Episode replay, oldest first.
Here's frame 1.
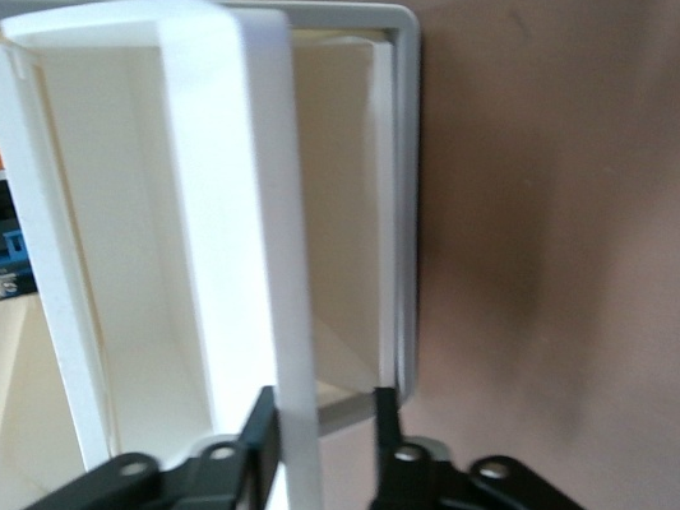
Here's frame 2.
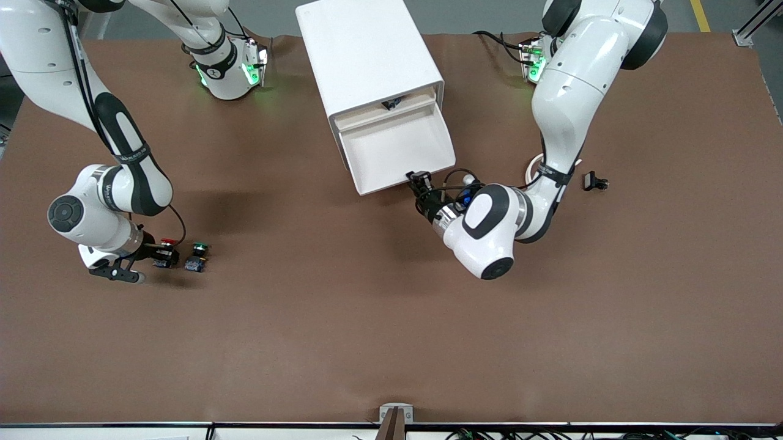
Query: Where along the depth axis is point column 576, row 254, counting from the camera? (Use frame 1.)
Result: 0.227 metres
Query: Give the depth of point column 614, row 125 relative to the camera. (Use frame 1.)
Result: 0.198 metres
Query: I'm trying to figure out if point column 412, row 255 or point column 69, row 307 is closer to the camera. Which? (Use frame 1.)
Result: point column 69, row 307
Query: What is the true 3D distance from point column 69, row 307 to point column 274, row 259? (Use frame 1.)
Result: 0.136 metres
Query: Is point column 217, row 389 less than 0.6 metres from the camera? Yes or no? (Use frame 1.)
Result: yes
